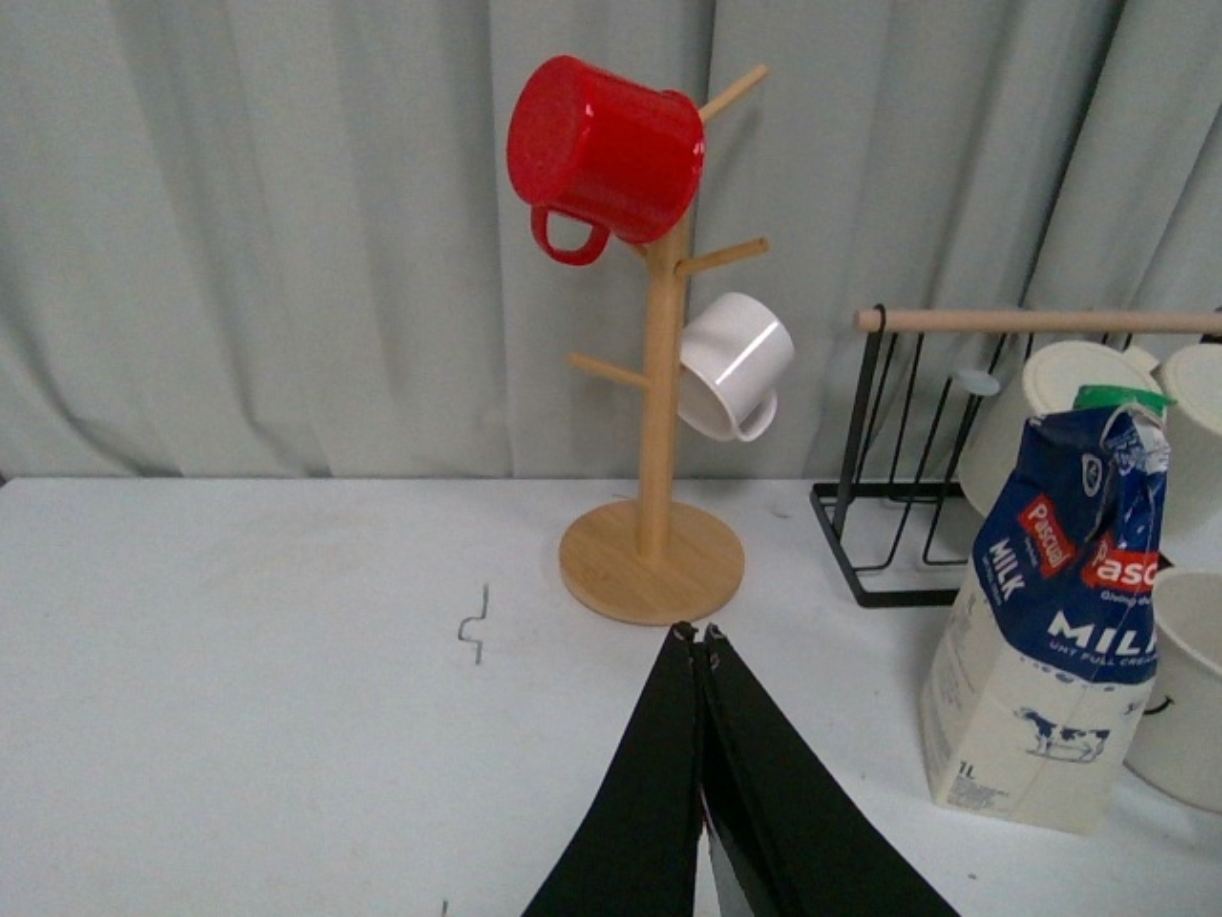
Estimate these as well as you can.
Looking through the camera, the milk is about 29.4 cm away.
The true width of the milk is 8.7 cm.
